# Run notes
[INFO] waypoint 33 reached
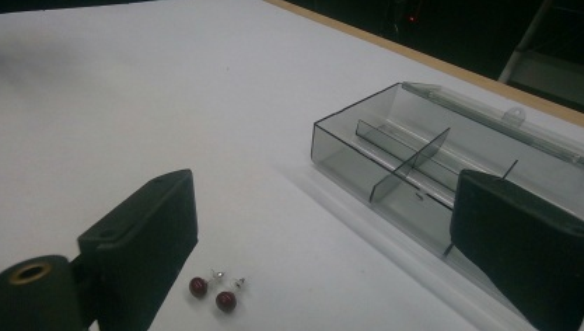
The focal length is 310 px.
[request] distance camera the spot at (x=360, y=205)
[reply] around 9.0 inches
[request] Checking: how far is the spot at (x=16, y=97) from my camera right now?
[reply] around 11.7 inches
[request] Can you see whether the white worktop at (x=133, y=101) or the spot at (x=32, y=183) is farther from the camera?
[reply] the white worktop at (x=133, y=101)
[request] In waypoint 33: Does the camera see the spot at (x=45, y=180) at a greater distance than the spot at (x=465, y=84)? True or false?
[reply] false
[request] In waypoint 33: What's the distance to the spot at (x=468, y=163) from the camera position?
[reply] around 10.7 inches
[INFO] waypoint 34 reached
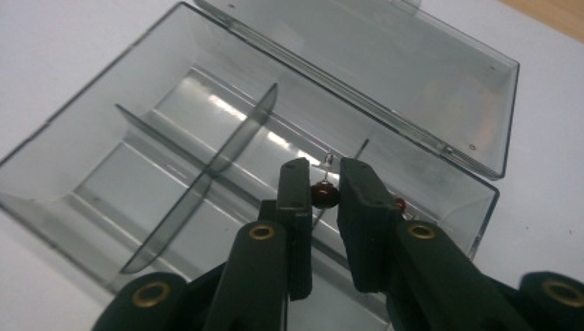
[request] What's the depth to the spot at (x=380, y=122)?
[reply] around 5.7 inches
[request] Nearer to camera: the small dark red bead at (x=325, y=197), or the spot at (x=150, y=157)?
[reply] the small dark red bead at (x=325, y=197)
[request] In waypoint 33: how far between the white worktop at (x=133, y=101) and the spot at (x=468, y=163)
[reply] around 12.9 inches
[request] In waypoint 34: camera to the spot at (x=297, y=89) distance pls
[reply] around 6.5 inches
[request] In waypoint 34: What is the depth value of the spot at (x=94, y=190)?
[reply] around 6.4 inches
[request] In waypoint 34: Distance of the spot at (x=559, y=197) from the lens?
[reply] around 7.4 inches
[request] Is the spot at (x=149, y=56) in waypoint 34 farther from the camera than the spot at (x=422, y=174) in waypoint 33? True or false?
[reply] false
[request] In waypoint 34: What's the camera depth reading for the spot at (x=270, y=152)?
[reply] around 7.1 inches
